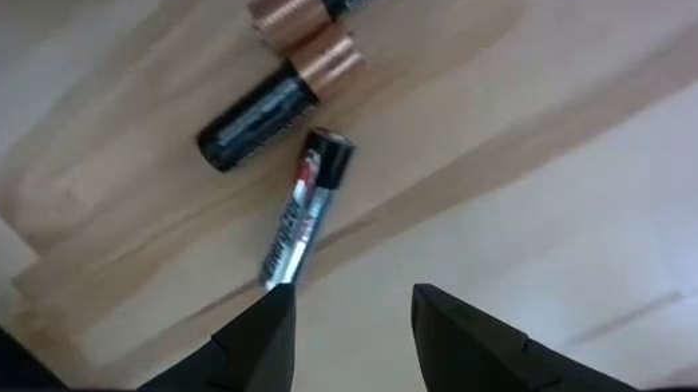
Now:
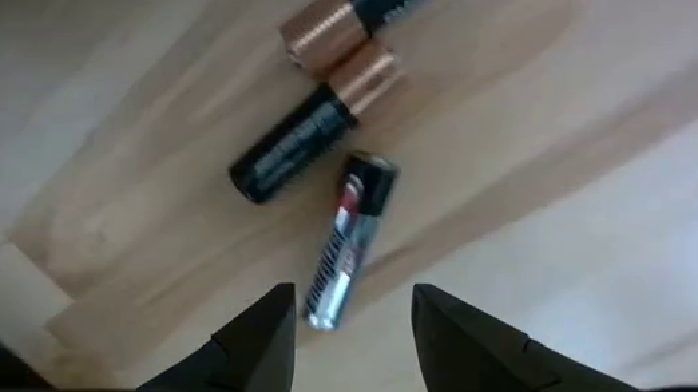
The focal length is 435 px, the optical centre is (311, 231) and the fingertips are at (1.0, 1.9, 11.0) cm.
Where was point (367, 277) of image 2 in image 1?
[323, 248]
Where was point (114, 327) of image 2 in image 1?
[79, 284]
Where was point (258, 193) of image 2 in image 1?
[223, 161]
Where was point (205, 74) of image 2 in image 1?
[177, 44]
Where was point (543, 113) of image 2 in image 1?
[493, 101]
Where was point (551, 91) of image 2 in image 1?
[500, 81]
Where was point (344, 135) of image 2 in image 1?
[305, 111]
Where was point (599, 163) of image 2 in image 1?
[546, 151]
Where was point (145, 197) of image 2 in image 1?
[114, 160]
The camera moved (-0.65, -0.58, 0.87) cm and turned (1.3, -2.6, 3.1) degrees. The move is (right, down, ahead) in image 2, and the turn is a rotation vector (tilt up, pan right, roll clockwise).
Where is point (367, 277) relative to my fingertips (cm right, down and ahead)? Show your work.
Match in image 1: (323, 248)
Lens distortion: small
With the camera's turn undone = (323, 248) rotated by (-1.3, 2.6, -3.1) degrees = (344, 257)
Disparity in x = 344 − 367 = -23 px
Pixels from centre = 344 − 311 = 33 px
Depth = (focal length × move right − pixels from centre × move ahead) ÷ disparity = (435 × (-0.65) − 33 × 0.87) ÷ (-23) = (-282.75 − 28.71) ÷ (-23) = -311.46 ÷ (-23) = 13.5 cm
Right of the camera = (x − centre x) × depth ÷ focal length = (367 − 311) × 13.5 ÷ 435 = 1.7 cm
Down from the camera = (y − centre y) × depth ÷ focal length = (277 − 231) × 13.5 ÷ 435 = 1.4 cm
From the fingertips = (right, down, depth) − fingertips = (1.7, 1.4, 13.5) − (1.0, 1.9, 11.0) = (0.7, -0.5, 2.5) cm
Is that point where the fingertips would close? no
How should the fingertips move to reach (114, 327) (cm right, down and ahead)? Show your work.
Match in image 1: (79, 284)
Lens distortion: small
With the camera's turn undone = (79, 284) rotated by (-1.3, 2.6, -3.1) degrees = (106, 304)
Disparity in y = 304 − 327 = -23 px
Pixels from centre = 304 − 231 = 73 px
Depth = (focal length × move down − pixels from centre × move ahead) ÷ disparity = (435 × (-0.58) − 73 × 0.87) ÷ (-23) = (-252.3 − 63.51) ÷ (-23) = -315.81 ÷ (-23) = 13.7 cm
Right of the camera = (x − centre x) × depth ÷ focal length = (114 − 311) × 13.7 ÷ 435 = -6.2 cm
Down from the camera = (y − centre y) × depth ÷ focal length = (327 − 231) × 13.7 ÷ 435 = 3.0 cm
From the fingertips = (right, down, depth) − fingertips = (-6.2, 3.0, 13.7) − (1.0, 1.9, 11.0) = (-7.2, 1.1, 2.7) cm
Is that point where the fingertips would close? no
